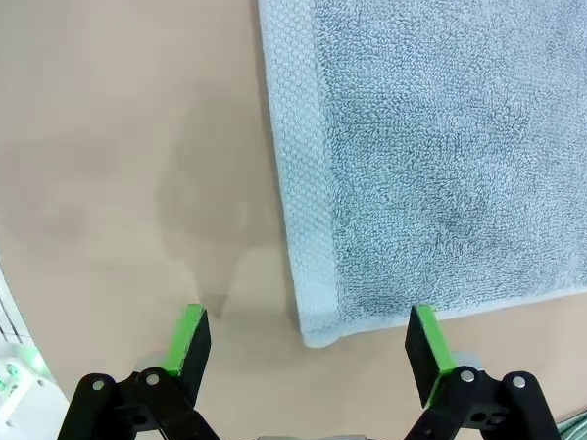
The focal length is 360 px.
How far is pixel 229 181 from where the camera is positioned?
0.13m

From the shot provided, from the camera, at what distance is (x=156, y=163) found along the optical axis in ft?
0.42

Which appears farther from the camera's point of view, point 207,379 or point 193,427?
point 207,379

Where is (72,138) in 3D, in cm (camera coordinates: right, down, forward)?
(-8.9, -3.3, 12.1)

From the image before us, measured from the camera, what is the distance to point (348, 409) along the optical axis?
0.609 feet

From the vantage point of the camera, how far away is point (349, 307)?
0.508ft

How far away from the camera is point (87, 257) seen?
0.14m

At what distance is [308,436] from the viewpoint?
196 mm

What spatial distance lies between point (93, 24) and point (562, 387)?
369mm

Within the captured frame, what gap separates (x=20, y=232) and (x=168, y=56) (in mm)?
111

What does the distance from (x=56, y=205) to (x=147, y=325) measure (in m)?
0.07

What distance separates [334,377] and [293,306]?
0.05 metres

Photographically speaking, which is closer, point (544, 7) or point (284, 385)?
point (544, 7)

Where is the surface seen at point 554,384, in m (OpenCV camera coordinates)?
(0.200, 0.125, 0.198)

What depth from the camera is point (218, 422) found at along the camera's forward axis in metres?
0.19

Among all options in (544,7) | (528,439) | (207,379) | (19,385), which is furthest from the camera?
(19,385)

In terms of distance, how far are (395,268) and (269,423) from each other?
0.408ft

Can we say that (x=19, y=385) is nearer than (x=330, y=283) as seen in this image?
No

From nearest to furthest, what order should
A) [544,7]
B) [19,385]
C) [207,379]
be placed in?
1. [544,7]
2. [207,379]
3. [19,385]

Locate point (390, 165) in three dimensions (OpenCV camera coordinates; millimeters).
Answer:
(37, -21, 130)

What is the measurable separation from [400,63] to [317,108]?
35 mm

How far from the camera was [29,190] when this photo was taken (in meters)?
0.13

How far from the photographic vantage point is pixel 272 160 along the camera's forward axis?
0.13 metres
